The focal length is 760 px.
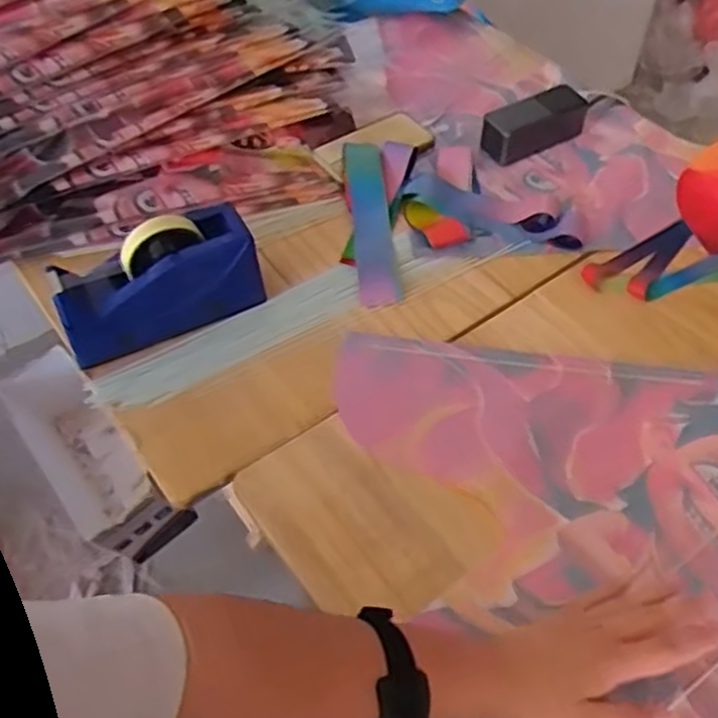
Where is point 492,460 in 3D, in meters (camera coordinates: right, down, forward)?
(0.122, 0.093, 0.692)

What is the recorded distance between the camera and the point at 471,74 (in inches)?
42.15

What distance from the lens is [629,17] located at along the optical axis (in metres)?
1.643

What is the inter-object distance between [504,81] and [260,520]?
0.724 m

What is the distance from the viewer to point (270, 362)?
75.9 cm

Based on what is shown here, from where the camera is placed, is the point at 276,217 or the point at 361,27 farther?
the point at 361,27

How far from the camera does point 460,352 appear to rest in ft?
2.528

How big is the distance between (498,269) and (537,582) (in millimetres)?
355

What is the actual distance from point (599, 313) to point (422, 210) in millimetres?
236

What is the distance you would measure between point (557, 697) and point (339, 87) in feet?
2.514

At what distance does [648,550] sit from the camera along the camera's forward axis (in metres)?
0.636

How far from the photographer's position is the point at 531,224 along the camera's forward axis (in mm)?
859

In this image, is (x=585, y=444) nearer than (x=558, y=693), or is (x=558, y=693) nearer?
(x=558, y=693)

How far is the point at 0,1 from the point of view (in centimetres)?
90.6

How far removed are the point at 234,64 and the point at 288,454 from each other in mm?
535

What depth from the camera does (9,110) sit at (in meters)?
0.862

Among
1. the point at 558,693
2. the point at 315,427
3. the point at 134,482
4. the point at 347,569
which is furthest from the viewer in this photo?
the point at 134,482

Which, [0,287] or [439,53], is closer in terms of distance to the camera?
[0,287]

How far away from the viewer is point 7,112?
86.1 centimetres

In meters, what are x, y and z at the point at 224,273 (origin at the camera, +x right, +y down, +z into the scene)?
(-0.133, -0.084, 0.747)

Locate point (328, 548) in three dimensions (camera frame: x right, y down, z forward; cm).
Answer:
(-2.6, 16.3, 65.0)

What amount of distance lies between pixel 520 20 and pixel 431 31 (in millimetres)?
243

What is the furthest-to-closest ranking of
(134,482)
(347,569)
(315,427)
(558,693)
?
(134,482) → (315,427) → (347,569) → (558,693)
